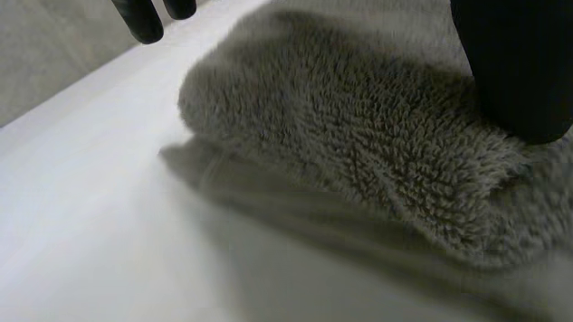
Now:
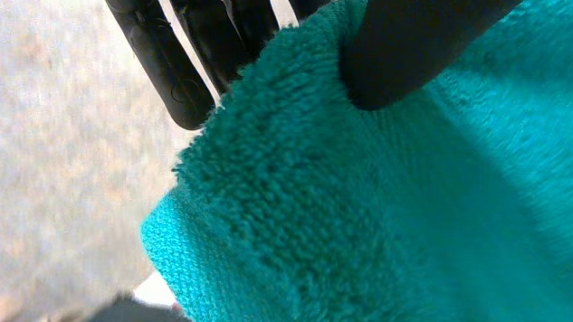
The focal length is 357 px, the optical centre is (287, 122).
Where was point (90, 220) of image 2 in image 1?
out of view
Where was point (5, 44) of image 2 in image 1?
out of view
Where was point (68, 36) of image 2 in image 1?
out of view
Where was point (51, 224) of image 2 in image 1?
out of view
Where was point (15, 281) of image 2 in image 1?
out of view
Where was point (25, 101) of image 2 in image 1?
out of view
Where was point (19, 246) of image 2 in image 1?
out of view
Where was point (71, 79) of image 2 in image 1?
out of view
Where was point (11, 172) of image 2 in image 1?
out of view
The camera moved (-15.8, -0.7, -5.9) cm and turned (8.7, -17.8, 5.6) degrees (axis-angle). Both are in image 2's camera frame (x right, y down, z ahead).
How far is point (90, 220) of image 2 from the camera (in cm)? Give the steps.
In image 1: out of view, so can't triangulate
Estimated depth: about 58.1 cm
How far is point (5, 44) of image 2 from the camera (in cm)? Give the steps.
In image 1: out of view, so can't triangulate
Estimated depth: about 52.6 cm
